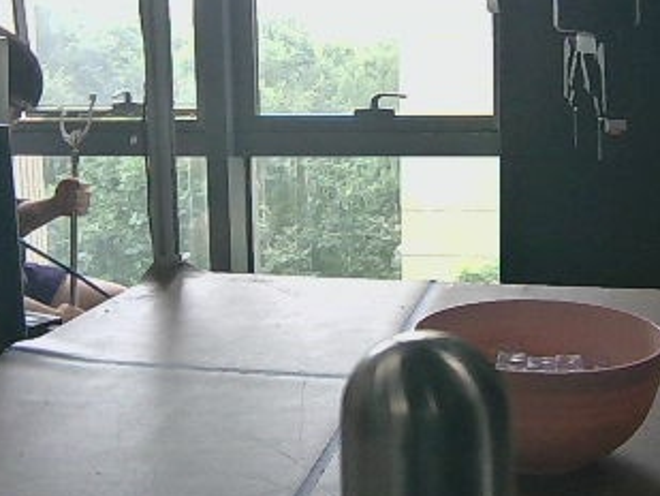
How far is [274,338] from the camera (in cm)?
112.3

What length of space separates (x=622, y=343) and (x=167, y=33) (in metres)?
0.83

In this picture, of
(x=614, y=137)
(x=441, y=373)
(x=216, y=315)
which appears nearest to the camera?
(x=441, y=373)

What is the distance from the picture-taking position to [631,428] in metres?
0.73

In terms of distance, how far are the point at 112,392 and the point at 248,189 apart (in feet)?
6.45

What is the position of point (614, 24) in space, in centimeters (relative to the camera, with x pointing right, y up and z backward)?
(24.7, 19.4, -84.5)

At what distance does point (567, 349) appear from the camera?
2.859 feet

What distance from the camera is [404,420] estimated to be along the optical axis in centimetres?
15.4

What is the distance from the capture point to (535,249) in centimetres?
217.8

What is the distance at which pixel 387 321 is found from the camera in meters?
1.18

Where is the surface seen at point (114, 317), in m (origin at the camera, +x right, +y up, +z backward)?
(-0.259, -0.082, -1.217)

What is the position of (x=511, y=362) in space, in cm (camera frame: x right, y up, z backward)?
(14.8, -9.2, -81.7)

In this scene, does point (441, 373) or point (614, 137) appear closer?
point (441, 373)

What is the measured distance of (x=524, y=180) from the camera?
7.067 ft

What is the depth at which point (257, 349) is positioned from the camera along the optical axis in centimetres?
108.1

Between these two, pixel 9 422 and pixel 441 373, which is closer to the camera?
pixel 441 373

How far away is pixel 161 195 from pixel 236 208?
1474 millimetres

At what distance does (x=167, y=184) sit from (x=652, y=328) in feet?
2.62

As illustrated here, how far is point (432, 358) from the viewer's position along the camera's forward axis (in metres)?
0.16

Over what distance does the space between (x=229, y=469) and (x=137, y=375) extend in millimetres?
252

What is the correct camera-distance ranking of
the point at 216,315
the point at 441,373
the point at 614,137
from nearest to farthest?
the point at 441,373 → the point at 614,137 → the point at 216,315

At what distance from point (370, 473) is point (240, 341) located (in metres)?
0.97
